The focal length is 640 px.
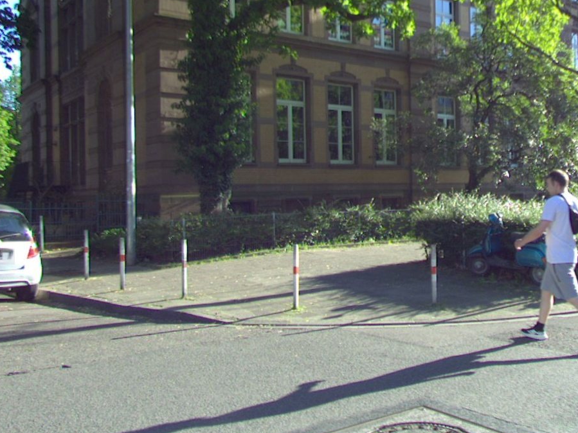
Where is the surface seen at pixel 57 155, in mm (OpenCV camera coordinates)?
(-10206, -2692, 30209)

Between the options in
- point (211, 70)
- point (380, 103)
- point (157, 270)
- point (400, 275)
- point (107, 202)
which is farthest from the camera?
point (380, 103)

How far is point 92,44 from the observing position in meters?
23.8

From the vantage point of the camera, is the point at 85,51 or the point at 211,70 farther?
the point at 85,51

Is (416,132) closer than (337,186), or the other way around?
(337,186)

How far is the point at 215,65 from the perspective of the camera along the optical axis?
16.6 metres

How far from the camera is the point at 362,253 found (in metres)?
13.8

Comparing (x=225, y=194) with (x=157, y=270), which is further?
(x=225, y=194)

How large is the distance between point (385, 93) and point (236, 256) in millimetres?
14198

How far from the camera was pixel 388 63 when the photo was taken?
24.9 metres

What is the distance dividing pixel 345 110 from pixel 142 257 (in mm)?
16903

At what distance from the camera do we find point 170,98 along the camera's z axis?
20197 millimetres

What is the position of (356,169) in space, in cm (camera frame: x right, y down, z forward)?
(258, -174, 2427)

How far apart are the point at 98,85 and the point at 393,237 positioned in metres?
13.4

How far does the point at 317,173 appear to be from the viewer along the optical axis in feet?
76.4

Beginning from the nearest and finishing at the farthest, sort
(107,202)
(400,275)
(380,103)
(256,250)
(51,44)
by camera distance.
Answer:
(400,275)
(256,250)
(107,202)
(380,103)
(51,44)

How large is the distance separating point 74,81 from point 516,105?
60.8 ft

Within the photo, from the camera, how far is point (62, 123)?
30153 millimetres

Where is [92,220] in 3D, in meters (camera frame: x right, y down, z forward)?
(-6.46, 0.08, 22.49)

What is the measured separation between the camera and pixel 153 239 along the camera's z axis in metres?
14.0

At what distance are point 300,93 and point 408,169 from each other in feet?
18.5

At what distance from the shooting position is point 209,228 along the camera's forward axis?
1406cm

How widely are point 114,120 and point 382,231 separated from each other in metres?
10.9
